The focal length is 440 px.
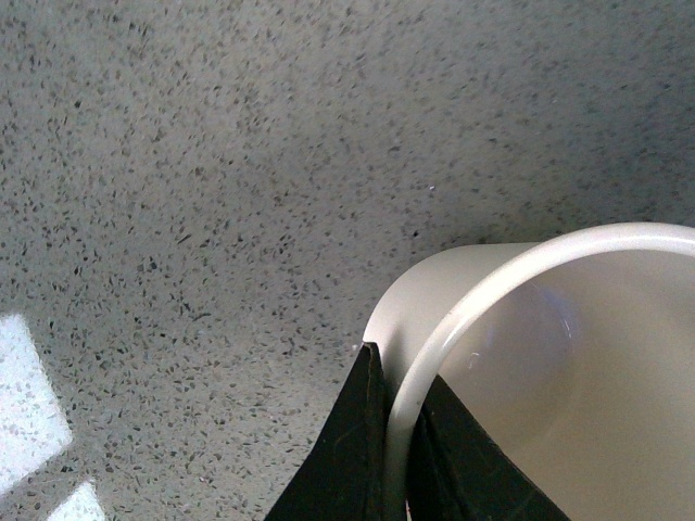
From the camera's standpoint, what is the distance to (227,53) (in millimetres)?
171

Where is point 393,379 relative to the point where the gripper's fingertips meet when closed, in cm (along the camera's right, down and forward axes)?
(0.0, 0.0, -1.8)

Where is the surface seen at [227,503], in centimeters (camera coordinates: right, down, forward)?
(-4.7, 9.2, 16.8)

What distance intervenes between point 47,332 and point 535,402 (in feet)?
0.60

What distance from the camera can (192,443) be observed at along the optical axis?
16.7cm

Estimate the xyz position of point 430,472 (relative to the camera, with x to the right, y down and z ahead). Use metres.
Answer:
(0.013, 0.031, 0.066)

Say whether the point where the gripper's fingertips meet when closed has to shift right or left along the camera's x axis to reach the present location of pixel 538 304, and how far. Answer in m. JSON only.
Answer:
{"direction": "right", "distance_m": 0.062}

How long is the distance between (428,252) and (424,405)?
0.11 meters

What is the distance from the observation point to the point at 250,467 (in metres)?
0.17

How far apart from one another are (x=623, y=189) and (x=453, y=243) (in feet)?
0.26

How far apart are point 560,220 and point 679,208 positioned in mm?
54

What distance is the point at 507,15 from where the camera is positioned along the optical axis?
0.18 metres

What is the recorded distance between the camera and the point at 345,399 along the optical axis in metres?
0.08

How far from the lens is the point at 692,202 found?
0.19 m

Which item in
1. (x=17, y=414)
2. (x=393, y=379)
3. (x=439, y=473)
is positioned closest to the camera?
(x=439, y=473)

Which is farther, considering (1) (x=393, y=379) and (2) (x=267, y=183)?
(2) (x=267, y=183)

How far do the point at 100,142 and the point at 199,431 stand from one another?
4.63 inches

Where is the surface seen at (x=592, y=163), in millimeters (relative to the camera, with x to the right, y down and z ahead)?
(105, -44, 183)

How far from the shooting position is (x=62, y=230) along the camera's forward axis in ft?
0.53

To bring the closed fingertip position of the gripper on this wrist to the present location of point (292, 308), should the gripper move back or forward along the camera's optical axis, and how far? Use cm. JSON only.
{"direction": "forward", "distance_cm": 6.8}

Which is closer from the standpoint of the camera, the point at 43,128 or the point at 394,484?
the point at 394,484

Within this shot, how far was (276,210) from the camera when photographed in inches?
6.67

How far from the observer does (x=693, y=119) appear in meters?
0.19

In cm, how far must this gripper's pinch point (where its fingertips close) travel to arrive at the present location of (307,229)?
8.1

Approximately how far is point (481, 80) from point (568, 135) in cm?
4.4

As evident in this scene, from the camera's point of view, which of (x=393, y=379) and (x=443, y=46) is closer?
(x=393, y=379)

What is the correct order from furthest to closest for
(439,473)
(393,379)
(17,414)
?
1. (17,414)
2. (393,379)
3. (439,473)
